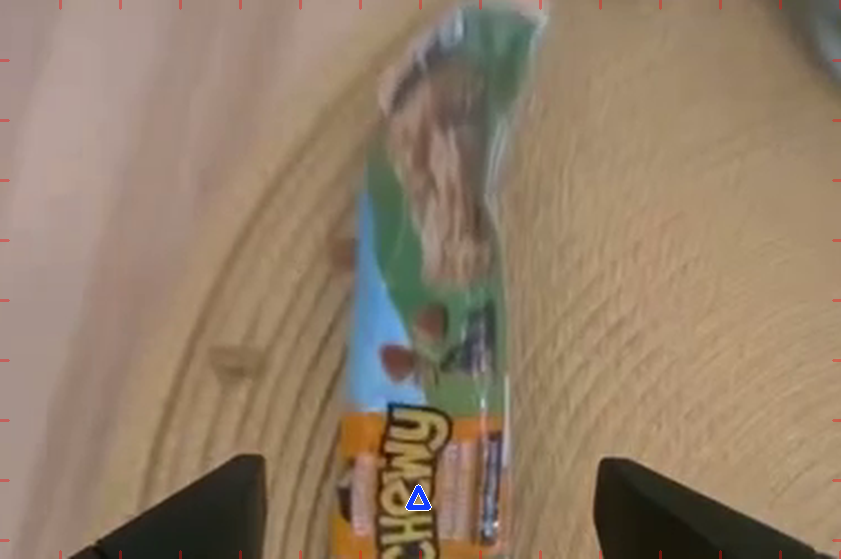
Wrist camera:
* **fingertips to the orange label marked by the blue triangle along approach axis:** 25 mm.
